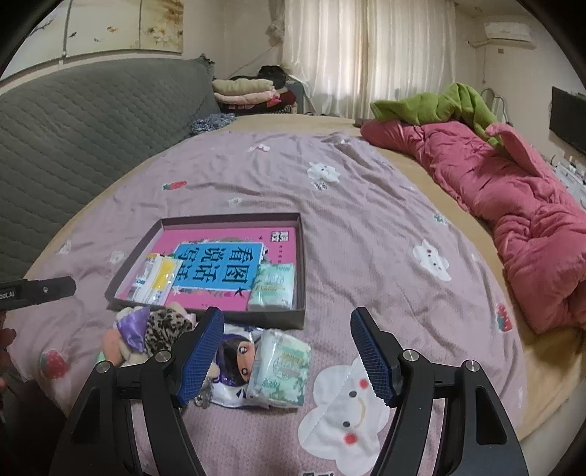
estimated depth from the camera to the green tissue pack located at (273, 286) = 27.7 centimeters
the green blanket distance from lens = 68.9 centimeters
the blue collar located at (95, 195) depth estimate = not in frame
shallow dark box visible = yes
